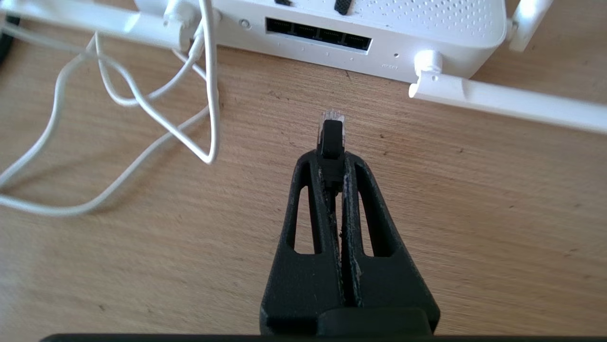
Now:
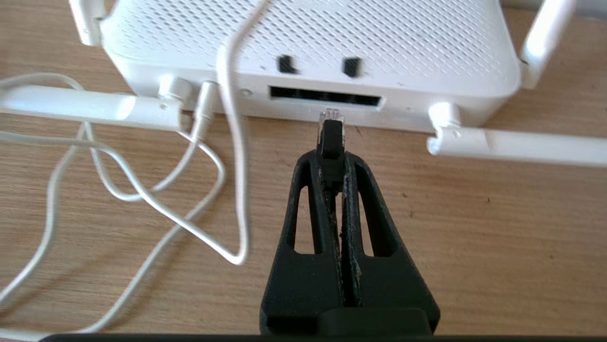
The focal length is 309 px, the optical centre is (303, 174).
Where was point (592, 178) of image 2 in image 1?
[565, 142]
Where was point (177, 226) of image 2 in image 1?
[168, 134]
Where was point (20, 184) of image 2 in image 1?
[32, 84]
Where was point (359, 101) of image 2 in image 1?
[350, 43]
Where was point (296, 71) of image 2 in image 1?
[291, 4]
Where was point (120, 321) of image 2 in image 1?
[109, 208]
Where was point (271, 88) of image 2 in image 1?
[267, 20]
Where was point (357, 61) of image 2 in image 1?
[350, 1]
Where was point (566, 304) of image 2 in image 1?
[515, 246]
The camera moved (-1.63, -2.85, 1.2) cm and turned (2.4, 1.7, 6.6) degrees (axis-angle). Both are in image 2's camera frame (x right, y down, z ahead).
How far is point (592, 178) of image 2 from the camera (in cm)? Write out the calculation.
In image 1: (565, 142)
Lens distortion: small
With the camera's turn undone = (565, 142) rotated by (-2.4, -1.7, -6.6) degrees = (544, 127)
Disparity in y = 127 - 178 = -51 px
Pixels from centre = 127 - 174 = -47 px
Depth = (focal length * move down - pixels from centre * move ahead) / disparity = (309 * (-2.85) - (-47) * 1.2) / (-51) = (-880.65 - (-56.4)) / (-51) = -824.25 / (-51) = 16.2 cm
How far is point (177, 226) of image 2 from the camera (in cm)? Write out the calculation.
In image 1: (168, 134)
Lens distortion: small
With the camera's turn undone = (168, 134) rotated by (-2.4, -1.7, -6.6) degrees = (154, 163)
Disparity in y = 163 - 226 = -63 px
Pixels from centre = 163 - 174 = -11 px
Depth = (focal length * move down - pixels from centre * move ahead) / disparity = (309 * (-2.85) - (-11) * 1.2) / (-63) = (-880.65 - (-13.2)) / (-63) = -867.45 / (-63) = 13.8 cm
